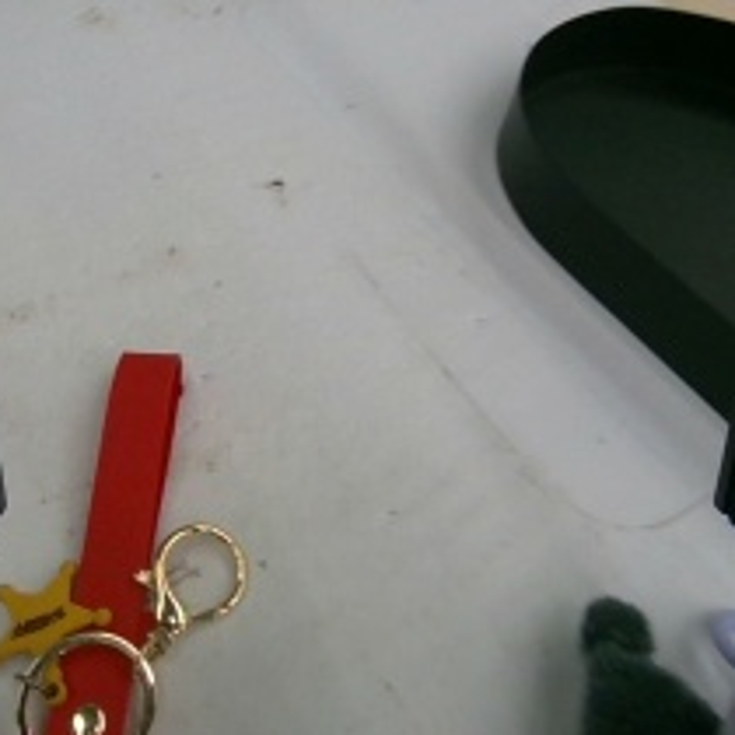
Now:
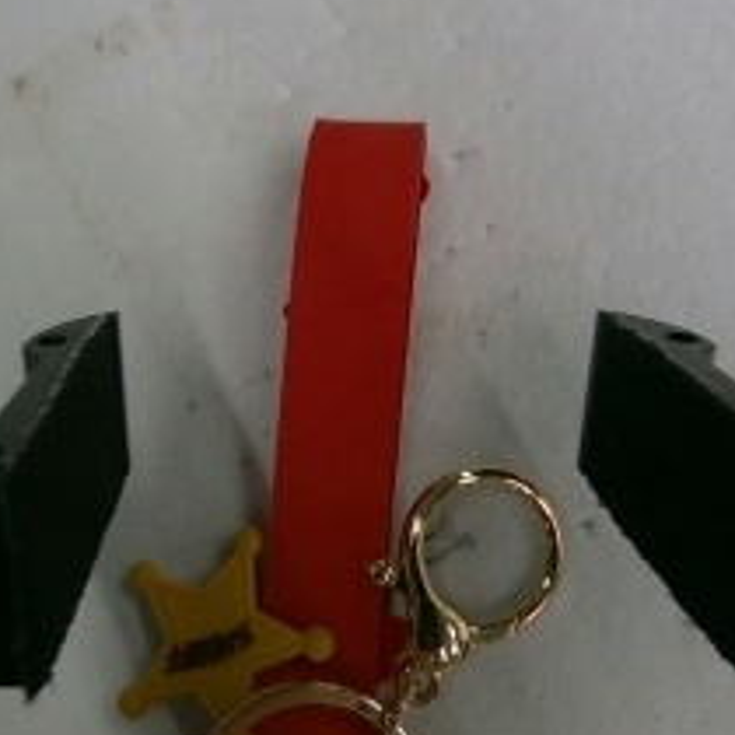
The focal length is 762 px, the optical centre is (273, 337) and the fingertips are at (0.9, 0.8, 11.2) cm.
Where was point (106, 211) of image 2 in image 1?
[6, 398]
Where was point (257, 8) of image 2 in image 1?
[102, 302]
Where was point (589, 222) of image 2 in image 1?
[270, 410]
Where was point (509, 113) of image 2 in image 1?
[230, 357]
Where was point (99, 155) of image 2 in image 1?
[5, 370]
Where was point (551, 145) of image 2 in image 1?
[252, 373]
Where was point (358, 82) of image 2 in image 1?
[152, 340]
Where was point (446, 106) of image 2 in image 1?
[198, 352]
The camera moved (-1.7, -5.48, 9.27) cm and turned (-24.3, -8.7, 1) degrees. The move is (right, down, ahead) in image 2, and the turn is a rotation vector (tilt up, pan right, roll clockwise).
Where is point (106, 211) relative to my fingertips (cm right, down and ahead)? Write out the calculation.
Match in image 1: (6, 398)
Lens distortion: small
Corrected for the turn = (6, 398) rotated by (24.3, 8.7, -1) degrees = (119, 72)
Shift in y = 72 − 211 = -139 px
Pixels from centre = 72 − 337 = -265 px
Depth = (focal length × move down − pixels from centre × move ahead) / shift = (762 × (-5.48) − (-265) × 9.27) / (-139) = (-4175.76 − (-2456.55)) / (-139) = -1719.21 / (-139) = 12.4 cm
Right of the camera = (x − centre x) × depth / focal length = (106 − 273) × 12.4 / 762 = -2.7 cm
Down from the camera = (y − centre y) × depth / focal length = (211 − 337) × 12.4 / 762 = -2.1 cm
From the fingertips = (right, down, depth) − fingertips = (-2.7, -2.1, 12.4) − (0.9, 0.8, 11.2) = (-3.6, -2.9, 1.2) cm
Between the fingers? no
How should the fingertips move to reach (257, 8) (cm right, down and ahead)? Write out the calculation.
Match in image 1: (102, 302)
Lens distortion: small
Corrected for the turn = (102, 302) rotated by (24.3, 8.7, -1) degrees = (206, -43)
Shift in x = 206 − 257 = -51 px
Pixels from centre = 206 − 273 = -67 px
Depth = (focal length × move right − pixels from centre × move ahead) / shift = (762 × (-1.7) − (-67) × 9.27) / (-51) = (-1295.4 − (-621.09)) / (-51) = -674.31 / (-51) = 13.2 cm
Right of the camera = (x − centre x) × depth / focal length = (257 − 273) × 13.2 / 762 = -0.3 cm
Down from the camera = (y − centre y) × depth / focal length = (8 − 337) × 13.2 / 762 = -5.7 cm
From the fingertips = (right, down, depth) − fingertips = (-0.3, -5.7, 13.2) − (0.9, 0.8, 11.2) = (-1.2, -6.5, 2.0) cm
Between the fingers? no
